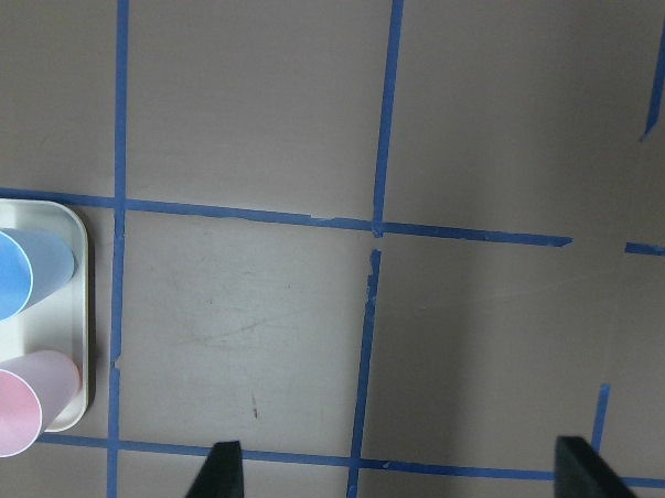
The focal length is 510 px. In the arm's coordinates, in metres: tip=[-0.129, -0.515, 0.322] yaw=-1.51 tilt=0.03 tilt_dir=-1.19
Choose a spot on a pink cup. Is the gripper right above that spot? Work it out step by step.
Pink cup: at (40, 382)
Where the gripper would land: (363, 290)
Offset right in the picture ≈ -0.275 m
Offset up in the picture ≈ -0.061 m
Picture right, in the arm's axes = (cos(yaw), sin(yaw)) = (cos(-1.51), sin(-1.51)) = (0.061, -0.998)
Picture up, in the arm's axes = (-sin(yaw), cos(yaw)) = (0.998, 0.061)
Move = offset right × picture right + offset up × picture up = -0.275 × (0.061, -0.998) + (-0.061) × (0.998, 0.061) = (-0.078, 0.271) m
Target = tip + move = (-0.129, -0.515) + (-0.078, 0.271) = (-0.207, -0.244) m
Length of the move = √((-0.078)² + 0.271²) = 0.282 m
Lined up (within 0.02 m)? 0.282 ≥ 0.02, so no
